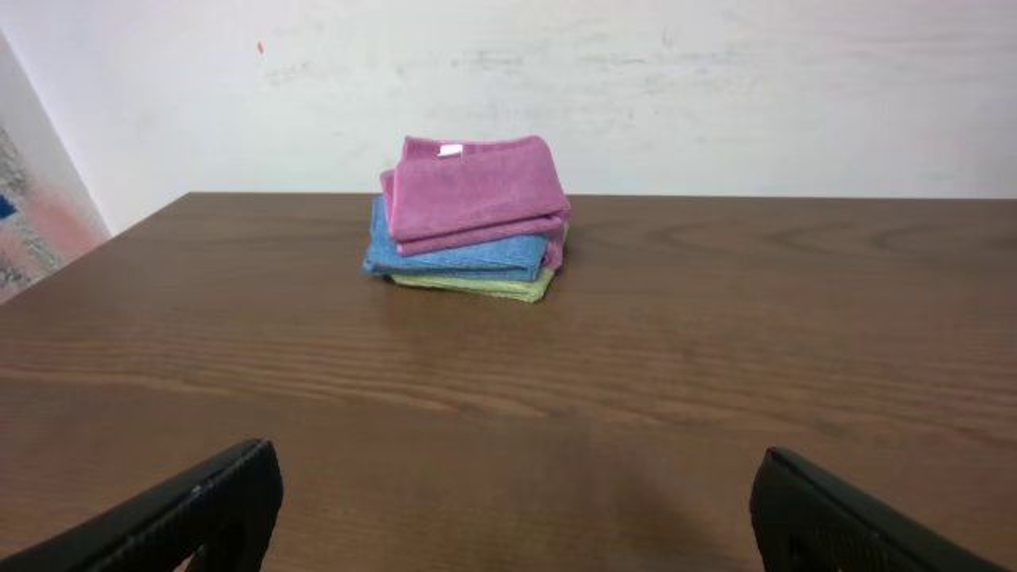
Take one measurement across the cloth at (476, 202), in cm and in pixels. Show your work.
Physical size ≈ 14.5 cm
Edges: (386, 202), (568, 202)
Size in the image = 568 - 386 = 182 px
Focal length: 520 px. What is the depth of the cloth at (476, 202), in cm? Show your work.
Distance = focal length · physical size / size in the image = 520 · 14.5 / 182 = 41.4 cm
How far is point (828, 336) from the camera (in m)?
0.374
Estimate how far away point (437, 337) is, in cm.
39.9
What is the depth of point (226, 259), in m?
0.535
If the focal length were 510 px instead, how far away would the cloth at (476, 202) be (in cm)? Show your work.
Distance = focal length · physical size / size in the image = 510 · 14.5 / 182 = 40.6 cm
